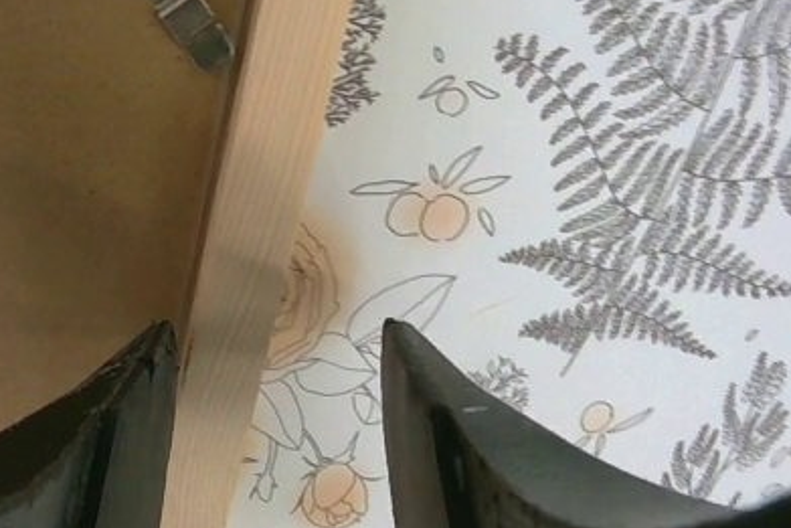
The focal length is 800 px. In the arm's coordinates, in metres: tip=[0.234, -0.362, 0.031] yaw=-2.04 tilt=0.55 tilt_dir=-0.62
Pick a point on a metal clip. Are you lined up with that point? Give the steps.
Metal clip: at (183, 9)
Where the gripper would land: (274, 332)
Error right in the picture ≈ -0.015 m
Error up in the picture ≈ 0.060 m
Picture right, in the arm's axes = (cos(yaw), sin(yaw)) = (cos(-2.04), sin(-2.04)) = (-0.452, -0.892)
Picture up, in the arm's axes = (-sin(yaw), cos(yaw)) = (0.892, -0.452)
Move = error right × picture right + error up × picture up = -0.015 × (-0.452, -0.892) + 0.060 × (0.892, -0.452) = (0.060, -0.014) m
Target = tip + move = (0.234, -0.362) + (0.060, -0.014) = (0.294, -0.376) m
Distance to move = √(0.060² + (-0.014)²) = 0.062 m
Lined up (within 0.02 m)? 0.062 ≥ 0.02, so no
